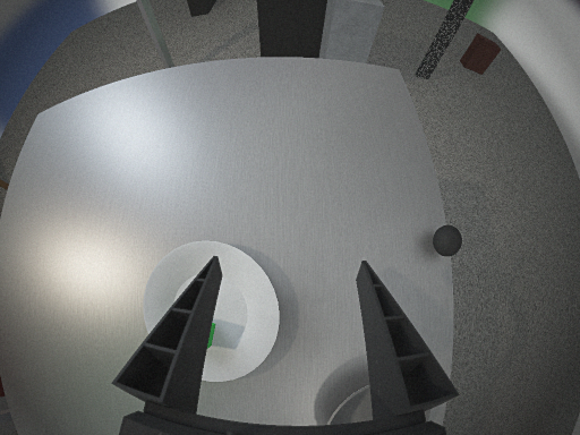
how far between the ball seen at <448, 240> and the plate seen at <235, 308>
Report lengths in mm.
approx. 256 millimeters
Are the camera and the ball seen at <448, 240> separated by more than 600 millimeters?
no
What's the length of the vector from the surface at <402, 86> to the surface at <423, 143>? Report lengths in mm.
approx. 128 millimeters
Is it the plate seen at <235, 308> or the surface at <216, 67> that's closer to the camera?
the plate seen at <235, 308>
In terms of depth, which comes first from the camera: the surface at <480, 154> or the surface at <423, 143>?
the surface at <423, 143>
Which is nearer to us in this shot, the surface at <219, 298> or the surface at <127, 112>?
the surface at <219, 298>
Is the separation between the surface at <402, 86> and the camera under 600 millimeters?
yes
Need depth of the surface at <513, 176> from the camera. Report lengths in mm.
approx. 1399 millimeters
